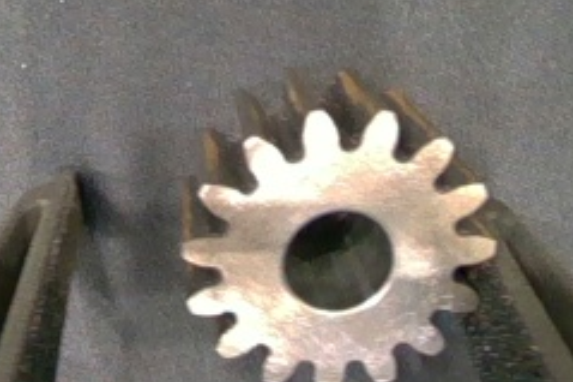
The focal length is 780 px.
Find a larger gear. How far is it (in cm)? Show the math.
Pixel: (353, 186)
Opposite edges: (185, 260), (475, 210)
Span in pixels = √((475 - 185)² + (260 - 210)²) = 294 px
Actual span ≈ 4.0 cm
Distance = focal length · actual span / span in pixels = 780 · 4.0 / 294 = 10.6 cm
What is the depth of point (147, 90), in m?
0.120
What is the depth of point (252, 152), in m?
0.102
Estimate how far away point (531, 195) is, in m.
0.129
